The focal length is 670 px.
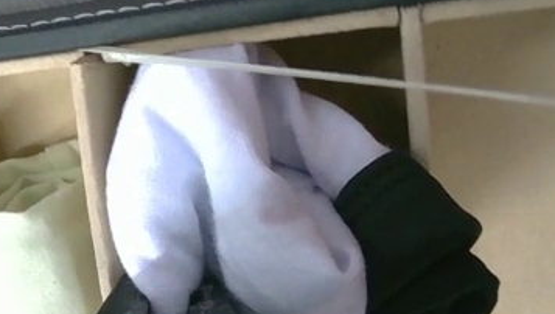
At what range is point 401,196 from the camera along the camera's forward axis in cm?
12.8

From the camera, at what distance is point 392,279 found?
0.129 metres

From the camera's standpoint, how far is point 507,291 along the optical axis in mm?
179

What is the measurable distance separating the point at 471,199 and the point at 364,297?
6.0cm

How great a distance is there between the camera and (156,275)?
0.117 meters

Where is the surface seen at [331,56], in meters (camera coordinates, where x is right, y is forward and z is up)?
(0.012, 0.164, 0.023)

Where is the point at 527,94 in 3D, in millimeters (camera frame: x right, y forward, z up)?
(55, 161, 14)

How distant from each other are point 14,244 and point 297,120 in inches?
2.72

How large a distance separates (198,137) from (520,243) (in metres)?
0.094

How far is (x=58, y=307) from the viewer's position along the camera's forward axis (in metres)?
0.151

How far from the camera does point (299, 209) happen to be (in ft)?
0.390

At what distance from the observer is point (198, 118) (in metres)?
0.120

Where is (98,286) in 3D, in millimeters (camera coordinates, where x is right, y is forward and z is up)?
(-43, 156, -31)

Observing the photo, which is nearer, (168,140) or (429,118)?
(168,140)

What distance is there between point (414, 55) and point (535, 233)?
74 millimetres

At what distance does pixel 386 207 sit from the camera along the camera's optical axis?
12.8 centimetres

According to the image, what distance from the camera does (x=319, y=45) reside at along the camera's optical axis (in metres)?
0.163

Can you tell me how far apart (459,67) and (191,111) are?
70mm

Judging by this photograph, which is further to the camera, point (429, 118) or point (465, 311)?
point (429, 118)

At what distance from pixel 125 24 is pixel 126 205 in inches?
1.36
